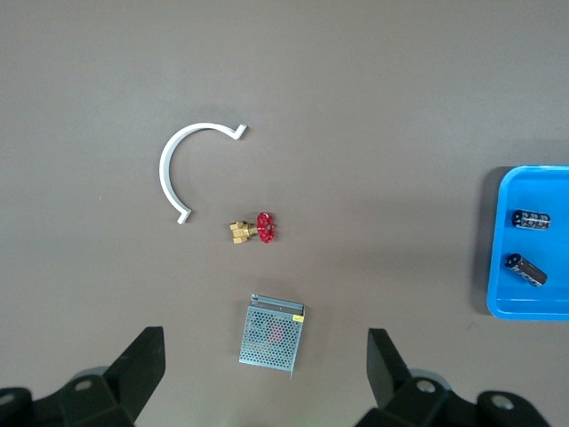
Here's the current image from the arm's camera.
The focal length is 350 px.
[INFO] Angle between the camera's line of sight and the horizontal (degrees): 80
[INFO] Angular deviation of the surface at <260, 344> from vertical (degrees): 85
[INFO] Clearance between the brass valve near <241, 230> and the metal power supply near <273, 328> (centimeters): 10.2
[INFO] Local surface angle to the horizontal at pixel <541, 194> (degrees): 0
